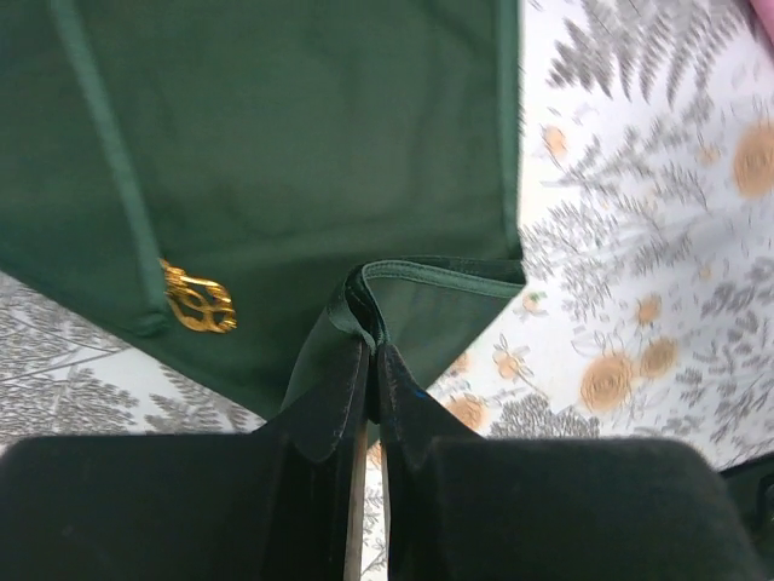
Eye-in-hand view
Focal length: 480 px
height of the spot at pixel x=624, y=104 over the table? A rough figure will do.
0 cm
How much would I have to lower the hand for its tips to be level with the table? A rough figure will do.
10 cm
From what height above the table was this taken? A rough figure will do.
24 cm
